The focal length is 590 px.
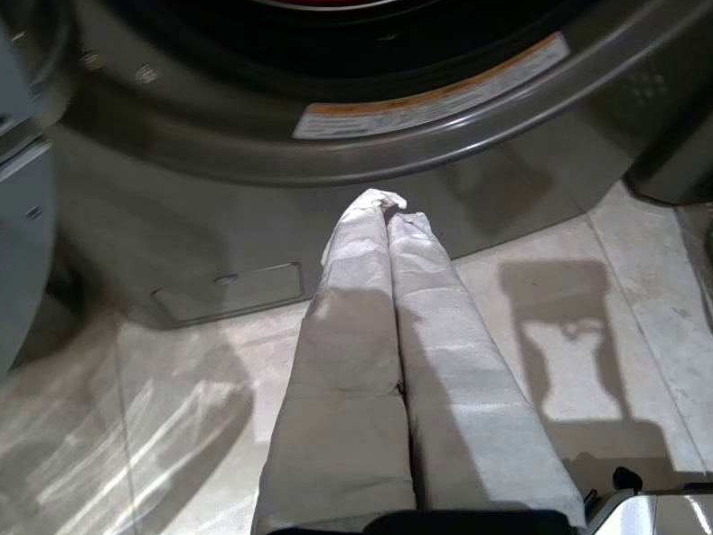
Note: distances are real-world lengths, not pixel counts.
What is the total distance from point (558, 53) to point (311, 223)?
10.61 inches

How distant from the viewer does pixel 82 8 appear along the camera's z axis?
0.334 metres

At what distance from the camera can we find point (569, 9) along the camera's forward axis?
477 millimetres

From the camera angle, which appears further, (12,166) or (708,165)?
(708,165)

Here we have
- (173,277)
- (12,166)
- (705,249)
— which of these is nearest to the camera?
(12,166)

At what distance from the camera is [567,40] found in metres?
0.508

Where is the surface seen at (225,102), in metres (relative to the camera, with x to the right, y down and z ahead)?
(-0.100, -0.124, 0.439)

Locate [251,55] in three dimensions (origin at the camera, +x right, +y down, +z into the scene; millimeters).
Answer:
(-76, -151, 416)

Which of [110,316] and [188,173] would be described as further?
[110,316]

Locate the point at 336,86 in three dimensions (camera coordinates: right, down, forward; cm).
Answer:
(-1.8, -14.6, 47.5)

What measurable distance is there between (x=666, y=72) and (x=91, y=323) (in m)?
0.716

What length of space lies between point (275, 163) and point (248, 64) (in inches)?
3.87

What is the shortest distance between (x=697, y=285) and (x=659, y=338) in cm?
10.2

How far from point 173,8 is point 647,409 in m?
0.707

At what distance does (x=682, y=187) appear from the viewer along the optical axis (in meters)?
0.815

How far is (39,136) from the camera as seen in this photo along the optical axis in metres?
0.298

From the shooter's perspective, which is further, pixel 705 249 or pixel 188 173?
pixel 705 249

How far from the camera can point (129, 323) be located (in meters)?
0.768

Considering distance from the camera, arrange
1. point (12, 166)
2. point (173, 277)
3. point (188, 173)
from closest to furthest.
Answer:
point (12, 166), point (188, 173), point (173, 277)

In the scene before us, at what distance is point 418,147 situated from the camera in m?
0.535

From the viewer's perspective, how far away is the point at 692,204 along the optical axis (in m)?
0.870

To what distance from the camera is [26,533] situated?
0.669 m

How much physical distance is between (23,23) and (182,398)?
546 mm
